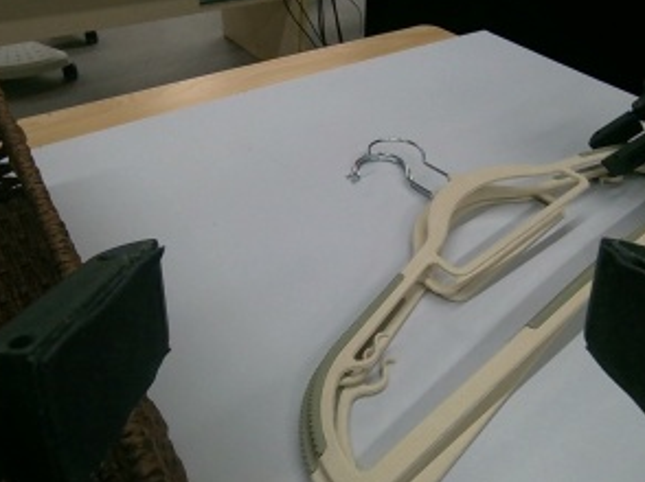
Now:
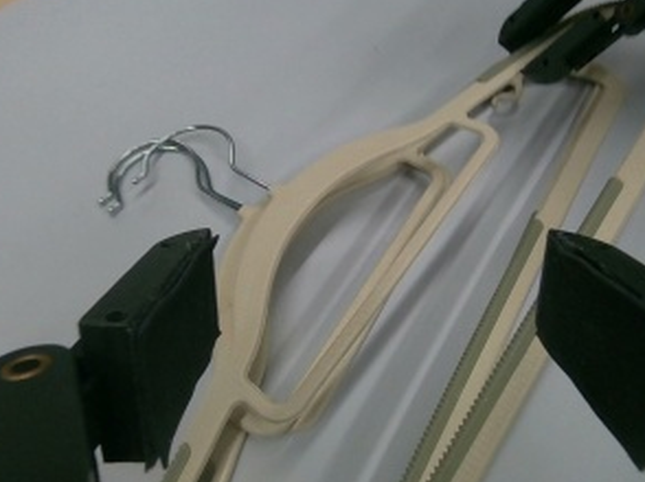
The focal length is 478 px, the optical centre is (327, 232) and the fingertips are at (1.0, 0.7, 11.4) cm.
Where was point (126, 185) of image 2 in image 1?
[362, 171]
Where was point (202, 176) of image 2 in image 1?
[406, 172]
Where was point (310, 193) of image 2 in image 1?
[478, 186]
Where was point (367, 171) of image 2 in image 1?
[512, 189]
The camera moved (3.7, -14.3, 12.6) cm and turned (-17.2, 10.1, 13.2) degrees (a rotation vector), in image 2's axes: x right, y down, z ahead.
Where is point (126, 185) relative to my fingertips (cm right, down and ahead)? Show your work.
In image 1: (362, 171)
Lens distortion: small
Without the rotation = (362, 171) rotated by (17.2, -10.1, -13.2) degrees = (243, 18)
Disparity in y = 18 − 185 = -167 px
Pixels from centre = 18 − 232 = -214 px
Depth = (focal length × move down − pixels from centre × move ahead) / disparity = (478 × (-14.3) − (-214) × 12.6) / (-167) = (-6835.4 − (-2696.4)) / (-167) = -4139 / (-167) = 24.8 cm
Right of the camera = (x − centre x) × depth / focal length = (126 − 327) × 24.8 / 478 = -10.4 cm
Down from the camera = (y − centre y) × depth / focal length = (185 − 232) × 24.8 / 478 = -2.4 cm
Offset = (right, down, depth) − fingertips = (-10.4, -2.4, 24.8) − (1.0, 0.7, 11.4) = (-11.4, -3.1, 13.4) cm
Between the fingers? no
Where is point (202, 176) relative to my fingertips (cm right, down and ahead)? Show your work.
In image 1: (406, 172)
Lens distortion: small
Without the rotation = (406, 172) rotated by (17.2, -10.1, -13.2) degrees = (290, 10)
Disparity in y = 10 − 176 = -166 px
Pixels from centre = 10 − 232 = -222 px
Depth = (focal length × move down − pixels from centre × move ahead) / disparity = (478 × (-14.3) − (-222) × 12.6) / (-166) = (-6835.4 − (-2797.2)) / (-166) = -4038.2 / (-166) = 24.3 cm
Right of the camera = (x − centre x) × depth / focal length = (202 − 327) × 24.3 / 478 = -6.4 cm
Down from the camera = (y − centre y) × depth / focal length = (176 − 232) × 24.3 / 478 = -2.8 cm
Offset = (right, down, depth) − fingertips = (-6.4, -2.8, 24.3) − (1.0, 0.7, 11.4) = (-7.4, -3.5, 12.9) cm
Between the fingers? no
